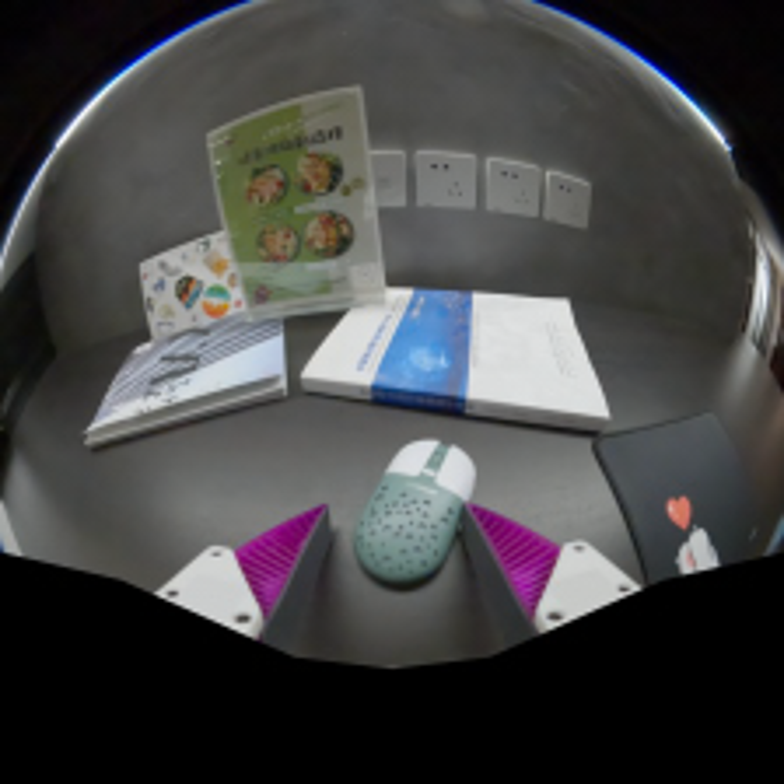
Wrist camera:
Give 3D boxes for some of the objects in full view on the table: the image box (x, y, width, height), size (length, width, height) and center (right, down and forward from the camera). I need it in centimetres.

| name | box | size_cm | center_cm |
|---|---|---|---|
| green and white computer mouse | [354, 441, 122, 143] | [8.8, 5.1, 4.8] | [1.5, 7.6, 17.3] |

